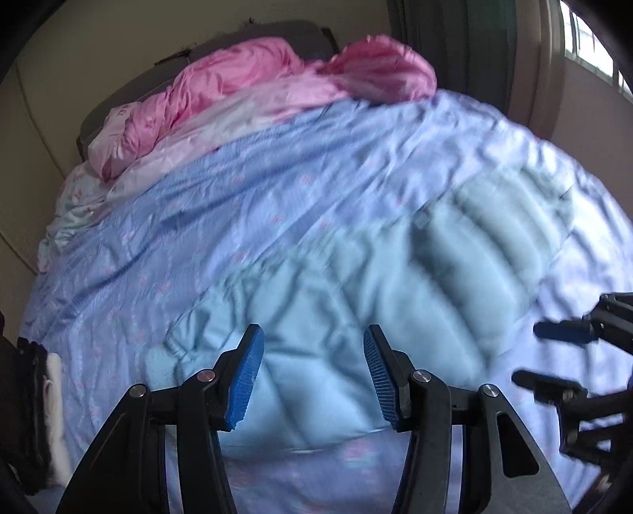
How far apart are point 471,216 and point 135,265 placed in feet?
1.40

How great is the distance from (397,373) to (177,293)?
0.25m

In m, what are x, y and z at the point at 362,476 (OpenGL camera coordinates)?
(0.038, -0.160, -0.135)

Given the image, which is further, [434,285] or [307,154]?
[307,154]

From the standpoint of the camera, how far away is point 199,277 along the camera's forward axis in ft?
0.83

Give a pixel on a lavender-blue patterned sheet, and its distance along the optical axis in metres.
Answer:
[198, 237], 0.293 metres

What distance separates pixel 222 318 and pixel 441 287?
159 millimetres

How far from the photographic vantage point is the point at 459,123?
403mm

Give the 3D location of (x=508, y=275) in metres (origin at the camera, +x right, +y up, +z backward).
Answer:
(0.156, -0.005, -0.148)

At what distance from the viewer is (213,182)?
1.076 ft

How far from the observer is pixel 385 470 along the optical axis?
134 mm

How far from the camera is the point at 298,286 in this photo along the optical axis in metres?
0.18

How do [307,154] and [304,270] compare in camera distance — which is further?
[307,154]

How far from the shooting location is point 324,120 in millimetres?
450

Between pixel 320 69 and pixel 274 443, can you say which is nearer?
pixel 274 443

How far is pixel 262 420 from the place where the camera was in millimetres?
137

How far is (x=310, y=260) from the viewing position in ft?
0.61

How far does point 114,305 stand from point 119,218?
0.634 ft

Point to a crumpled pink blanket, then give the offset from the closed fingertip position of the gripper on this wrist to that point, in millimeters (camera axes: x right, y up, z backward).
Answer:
(257, 79), offset (-167, 609, -430)
